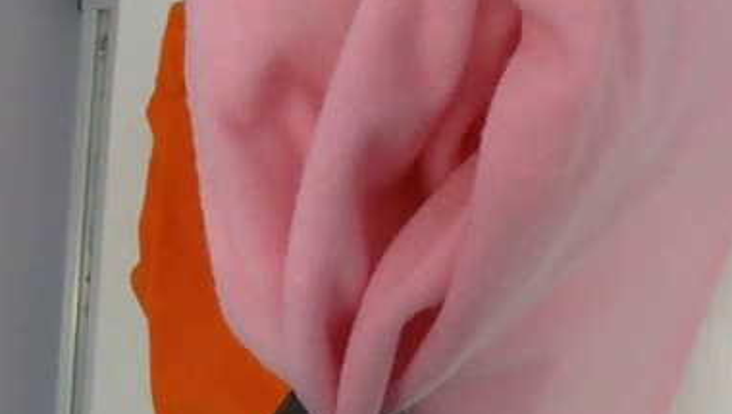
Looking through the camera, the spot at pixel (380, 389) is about 11.2 centimetres away.
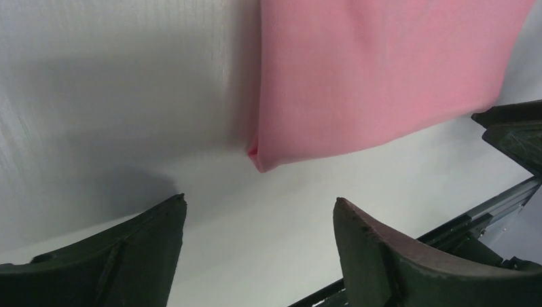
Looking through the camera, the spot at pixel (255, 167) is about 16.4 centimetres away.
